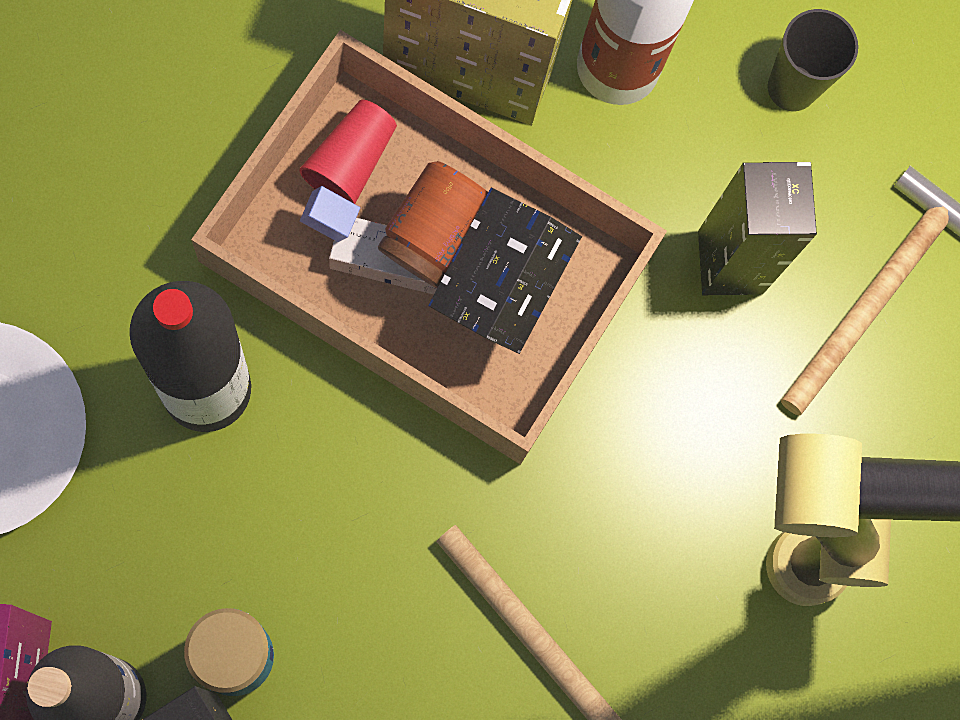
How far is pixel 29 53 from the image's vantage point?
5.594 feet

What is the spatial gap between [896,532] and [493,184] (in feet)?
1.751

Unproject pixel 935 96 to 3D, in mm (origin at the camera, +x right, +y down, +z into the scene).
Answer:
(482, -279, 1766)

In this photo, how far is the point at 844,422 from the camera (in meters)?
1.678

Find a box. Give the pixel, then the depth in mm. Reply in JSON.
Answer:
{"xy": [757, 228], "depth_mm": 1498}

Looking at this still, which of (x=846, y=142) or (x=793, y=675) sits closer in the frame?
(x=793, y=675)

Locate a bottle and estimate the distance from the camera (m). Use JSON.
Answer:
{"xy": [84, 687], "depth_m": 1.341}

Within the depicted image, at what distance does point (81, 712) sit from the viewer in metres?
1.349

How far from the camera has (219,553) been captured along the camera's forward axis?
160.5 centimetres

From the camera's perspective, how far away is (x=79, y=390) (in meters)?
1.606

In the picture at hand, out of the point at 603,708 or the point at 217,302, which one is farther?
the point at 603,708

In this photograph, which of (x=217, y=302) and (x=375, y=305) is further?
(x=375, y=305)

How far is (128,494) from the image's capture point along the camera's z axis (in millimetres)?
1611

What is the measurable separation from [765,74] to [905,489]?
2.205ft

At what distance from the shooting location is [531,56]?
5.141 ft

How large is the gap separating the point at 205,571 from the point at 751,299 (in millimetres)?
609

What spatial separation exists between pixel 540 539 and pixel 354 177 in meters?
0.399

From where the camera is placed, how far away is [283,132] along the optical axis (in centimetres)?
164.0

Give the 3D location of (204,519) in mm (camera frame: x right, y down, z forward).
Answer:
(-266, 154, 1611)
